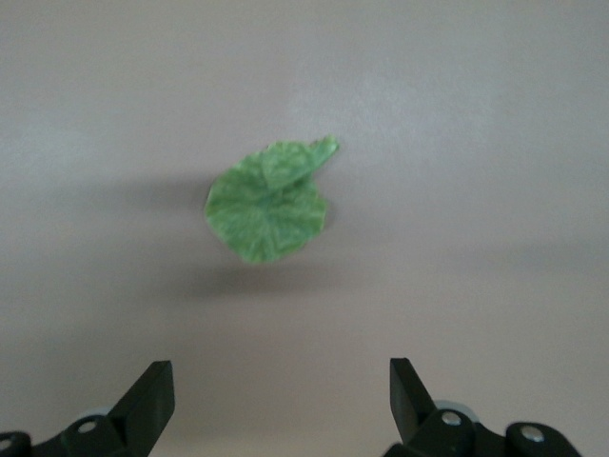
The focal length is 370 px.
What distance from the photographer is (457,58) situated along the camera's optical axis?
0.341 meters

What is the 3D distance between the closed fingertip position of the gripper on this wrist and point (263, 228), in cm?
22.3

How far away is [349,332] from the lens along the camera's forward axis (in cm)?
39.9

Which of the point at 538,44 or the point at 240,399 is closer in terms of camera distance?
the point at 538,44

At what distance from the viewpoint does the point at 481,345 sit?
15.76 inches

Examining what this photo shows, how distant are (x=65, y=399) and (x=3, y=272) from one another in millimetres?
158

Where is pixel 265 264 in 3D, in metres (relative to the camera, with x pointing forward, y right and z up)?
(0.383, -0.042, -0.036)

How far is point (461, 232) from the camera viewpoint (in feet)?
1.230

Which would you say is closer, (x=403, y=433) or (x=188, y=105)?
(x=403, y=433)

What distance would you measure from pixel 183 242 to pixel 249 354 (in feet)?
0.468

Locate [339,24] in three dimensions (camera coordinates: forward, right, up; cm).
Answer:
(33.5, 3.0, 18.8)

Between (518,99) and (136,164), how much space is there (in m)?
0.374

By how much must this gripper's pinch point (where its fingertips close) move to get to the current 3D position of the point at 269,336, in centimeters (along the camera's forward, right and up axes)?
(23.6, -3.0, -5.6)

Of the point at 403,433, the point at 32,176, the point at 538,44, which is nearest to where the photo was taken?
the point at 403,433

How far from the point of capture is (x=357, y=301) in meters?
0.391

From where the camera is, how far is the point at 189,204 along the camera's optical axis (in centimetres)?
37.0

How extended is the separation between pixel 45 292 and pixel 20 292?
27mm

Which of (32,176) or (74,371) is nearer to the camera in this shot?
(32,176)

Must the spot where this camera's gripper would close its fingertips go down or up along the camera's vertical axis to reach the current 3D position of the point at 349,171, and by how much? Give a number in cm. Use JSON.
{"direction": "up", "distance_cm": 11.7}

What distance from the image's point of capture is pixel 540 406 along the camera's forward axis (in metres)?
0.415

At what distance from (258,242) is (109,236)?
0.153 m

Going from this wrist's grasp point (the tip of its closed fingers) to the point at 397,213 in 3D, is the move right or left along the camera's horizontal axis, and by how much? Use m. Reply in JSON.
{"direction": "right", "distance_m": 0.102}

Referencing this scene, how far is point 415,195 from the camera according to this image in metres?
0.367

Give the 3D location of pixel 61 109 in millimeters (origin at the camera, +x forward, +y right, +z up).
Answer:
(351, -237, 116)

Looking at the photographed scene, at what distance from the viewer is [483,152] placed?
0.358 meters

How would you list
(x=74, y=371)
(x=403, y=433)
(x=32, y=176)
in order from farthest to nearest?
(x=74, y=371) → (x=32, y=176) → (x=403, y=433)

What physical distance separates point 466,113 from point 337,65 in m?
0.132
